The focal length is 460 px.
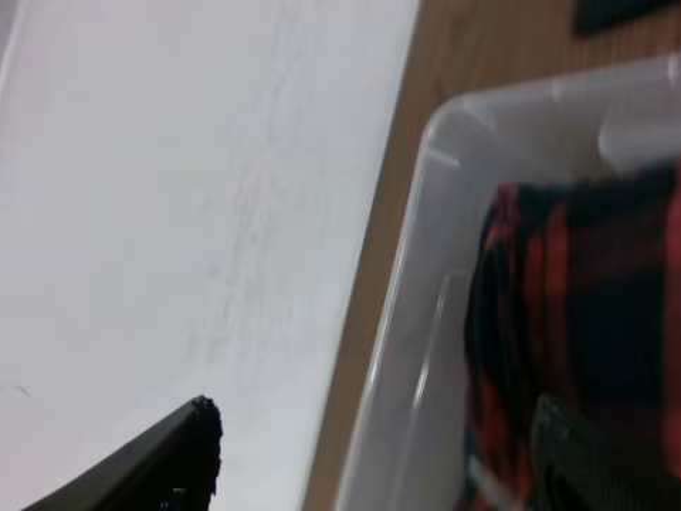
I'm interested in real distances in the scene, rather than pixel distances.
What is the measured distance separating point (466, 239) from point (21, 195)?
0.342m

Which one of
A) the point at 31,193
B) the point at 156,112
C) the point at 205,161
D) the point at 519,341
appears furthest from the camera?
the point at 205,161

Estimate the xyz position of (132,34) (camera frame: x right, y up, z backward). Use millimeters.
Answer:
(-177, 188, -400)

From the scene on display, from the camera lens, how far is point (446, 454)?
0.319m

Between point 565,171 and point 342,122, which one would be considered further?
point 342,122

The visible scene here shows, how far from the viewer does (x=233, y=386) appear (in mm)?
482

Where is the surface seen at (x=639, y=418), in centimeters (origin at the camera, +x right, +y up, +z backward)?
(12.0, -6.5, -17.7)

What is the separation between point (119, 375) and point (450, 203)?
1.089 ft

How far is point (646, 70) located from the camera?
0.187 m

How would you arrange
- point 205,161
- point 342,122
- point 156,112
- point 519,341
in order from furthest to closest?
point 342,122 > point 205,161 > point 156,112 > point 519,341

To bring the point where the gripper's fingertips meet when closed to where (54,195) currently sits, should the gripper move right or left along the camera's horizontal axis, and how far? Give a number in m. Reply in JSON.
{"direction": "left", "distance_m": 0.235}

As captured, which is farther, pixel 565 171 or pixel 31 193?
pixel 31 193

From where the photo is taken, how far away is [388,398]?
0.285m

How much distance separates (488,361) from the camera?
0.795ft

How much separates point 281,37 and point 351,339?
1.077ft

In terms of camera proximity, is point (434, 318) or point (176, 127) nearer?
point (434, 318)

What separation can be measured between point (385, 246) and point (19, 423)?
1.203 ft

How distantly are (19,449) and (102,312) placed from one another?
12.6 cm

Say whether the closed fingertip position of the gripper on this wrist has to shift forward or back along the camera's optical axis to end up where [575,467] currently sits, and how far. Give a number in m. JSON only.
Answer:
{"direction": "back", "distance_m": 0.029}

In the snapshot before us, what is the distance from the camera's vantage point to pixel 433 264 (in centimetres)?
28.8

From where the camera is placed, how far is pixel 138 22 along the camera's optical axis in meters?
0.401

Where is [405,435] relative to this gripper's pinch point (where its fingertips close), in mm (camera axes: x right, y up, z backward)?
(38, -82, -199)

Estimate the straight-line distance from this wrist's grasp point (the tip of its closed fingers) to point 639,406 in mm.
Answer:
146

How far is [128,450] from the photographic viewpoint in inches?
2.91

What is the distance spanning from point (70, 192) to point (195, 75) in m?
0.150

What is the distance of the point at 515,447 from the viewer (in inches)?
8.82

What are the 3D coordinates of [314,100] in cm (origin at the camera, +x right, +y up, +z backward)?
(-2.7, 16.6, -49.6)
